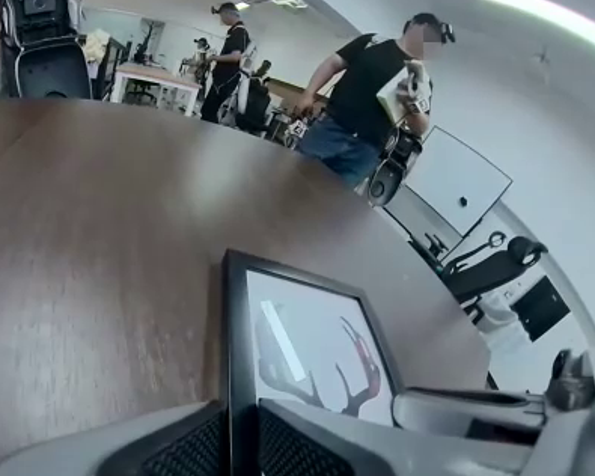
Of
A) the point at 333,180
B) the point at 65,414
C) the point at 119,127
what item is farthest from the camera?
the point at 333,180

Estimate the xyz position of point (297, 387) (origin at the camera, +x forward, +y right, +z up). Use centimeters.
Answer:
(11.9, 0.3, -8.9)

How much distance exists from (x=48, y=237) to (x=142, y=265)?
0.237ft

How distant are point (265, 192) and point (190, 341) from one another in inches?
10.34

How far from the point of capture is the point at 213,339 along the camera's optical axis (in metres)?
0.116

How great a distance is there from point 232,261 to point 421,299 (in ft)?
1.103

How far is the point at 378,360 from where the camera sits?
0.164 m

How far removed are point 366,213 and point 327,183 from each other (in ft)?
0.416

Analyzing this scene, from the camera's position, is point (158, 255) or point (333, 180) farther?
point (333, 180)

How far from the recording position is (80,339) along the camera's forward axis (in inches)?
2.81

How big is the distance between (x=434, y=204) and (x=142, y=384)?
3.277 metres

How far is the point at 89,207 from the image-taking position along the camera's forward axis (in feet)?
0.456

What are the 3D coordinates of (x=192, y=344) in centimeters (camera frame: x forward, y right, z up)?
(10.7, -5.7, -5.8)

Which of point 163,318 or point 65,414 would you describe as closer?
point 65,414

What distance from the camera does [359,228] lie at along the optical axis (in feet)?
1.473

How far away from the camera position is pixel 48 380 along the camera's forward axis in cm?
4.8

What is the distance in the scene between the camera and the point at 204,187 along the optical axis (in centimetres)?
25.5

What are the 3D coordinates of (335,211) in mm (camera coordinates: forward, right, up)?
(446, 71, 50)

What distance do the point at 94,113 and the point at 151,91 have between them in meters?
4.435

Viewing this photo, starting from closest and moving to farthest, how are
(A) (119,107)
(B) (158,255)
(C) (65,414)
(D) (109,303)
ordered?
(C) (65,414) < (D) (109,303) < (B) (158,255) < (A) (119,107)

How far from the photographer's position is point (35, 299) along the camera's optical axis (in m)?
0.068

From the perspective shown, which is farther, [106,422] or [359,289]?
[359,289]

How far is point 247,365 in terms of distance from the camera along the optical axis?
114 millimetres
